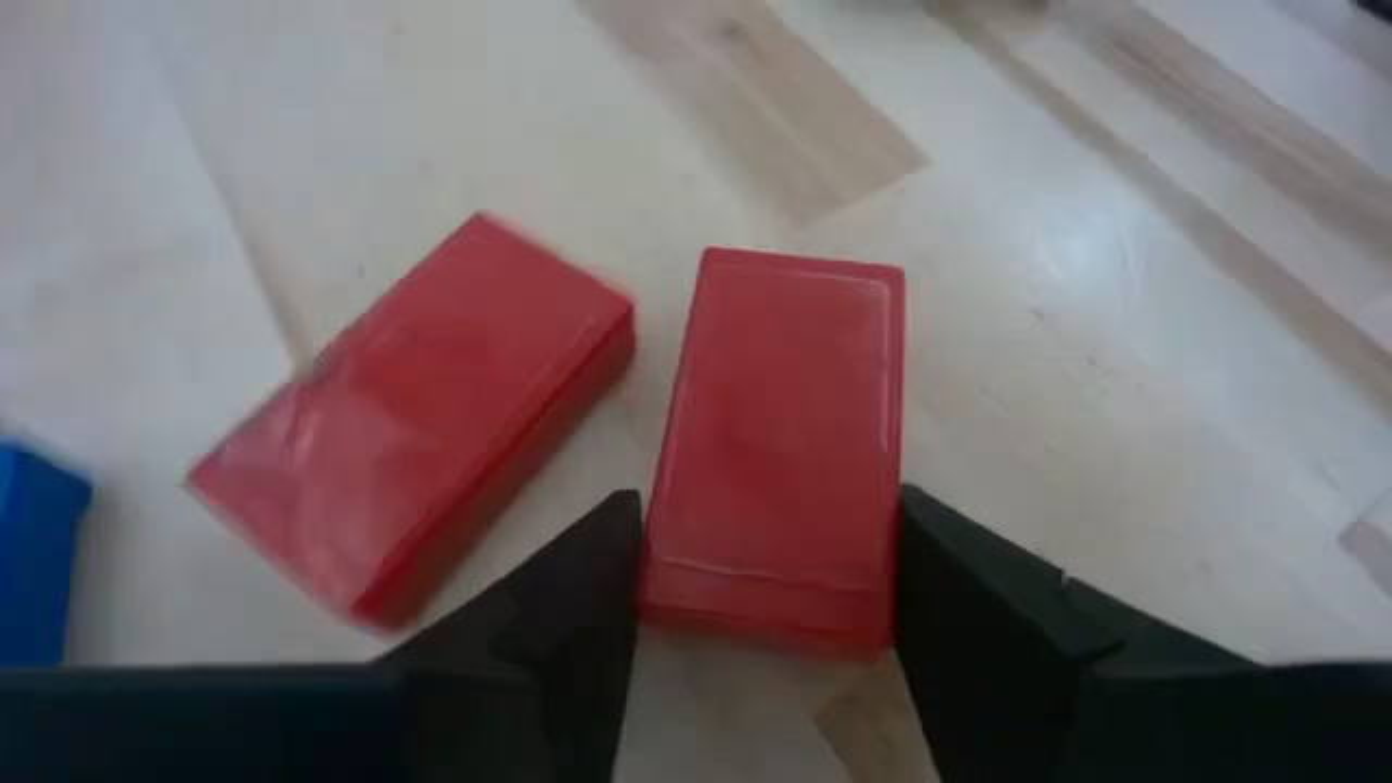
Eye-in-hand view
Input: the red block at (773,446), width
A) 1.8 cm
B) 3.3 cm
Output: B)
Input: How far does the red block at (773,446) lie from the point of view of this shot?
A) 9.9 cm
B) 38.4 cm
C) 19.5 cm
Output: A)
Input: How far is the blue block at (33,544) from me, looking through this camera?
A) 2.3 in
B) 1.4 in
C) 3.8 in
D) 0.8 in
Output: C)
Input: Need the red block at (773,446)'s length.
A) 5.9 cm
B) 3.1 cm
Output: A)
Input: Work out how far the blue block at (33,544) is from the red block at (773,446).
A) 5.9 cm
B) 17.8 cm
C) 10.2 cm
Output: C)
